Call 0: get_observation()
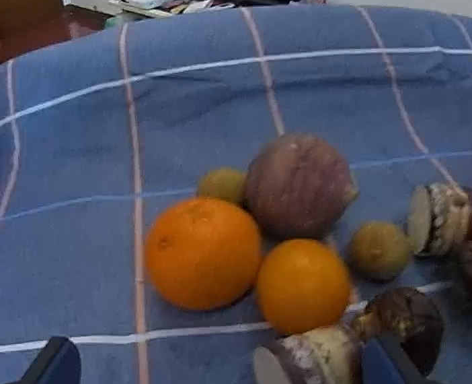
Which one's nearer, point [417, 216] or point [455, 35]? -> Point [417, 216].
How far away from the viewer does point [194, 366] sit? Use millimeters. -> 144 mm.
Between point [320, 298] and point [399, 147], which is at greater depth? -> Point [399, 147].
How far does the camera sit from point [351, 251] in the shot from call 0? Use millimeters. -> 176 mm.
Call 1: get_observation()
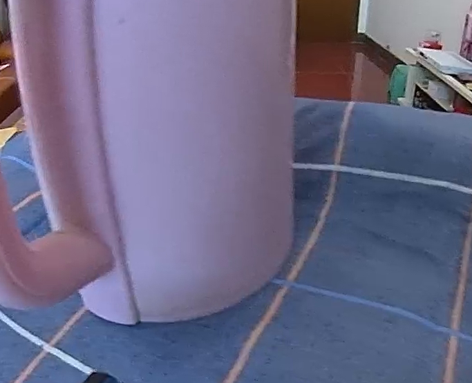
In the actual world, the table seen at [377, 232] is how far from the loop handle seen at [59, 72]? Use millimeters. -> 188 mm.
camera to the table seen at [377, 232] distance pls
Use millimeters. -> 237 mm.
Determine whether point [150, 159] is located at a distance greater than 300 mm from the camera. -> No.
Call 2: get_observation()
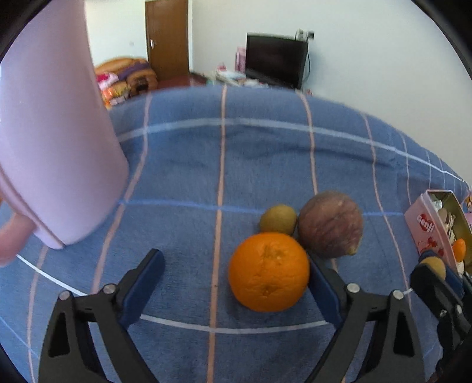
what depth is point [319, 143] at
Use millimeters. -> 167 mm.
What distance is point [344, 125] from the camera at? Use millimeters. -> 167 mm.
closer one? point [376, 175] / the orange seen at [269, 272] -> The orange seen at [269, 272].
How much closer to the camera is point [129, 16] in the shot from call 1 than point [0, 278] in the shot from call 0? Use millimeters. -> 54 mm.
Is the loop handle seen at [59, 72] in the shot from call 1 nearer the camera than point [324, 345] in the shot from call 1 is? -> Yes.
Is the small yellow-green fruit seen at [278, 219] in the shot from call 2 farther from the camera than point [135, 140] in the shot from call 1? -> No.
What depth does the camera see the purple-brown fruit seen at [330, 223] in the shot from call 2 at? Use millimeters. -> 95 mm.
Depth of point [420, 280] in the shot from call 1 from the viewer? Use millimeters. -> 205 mm.
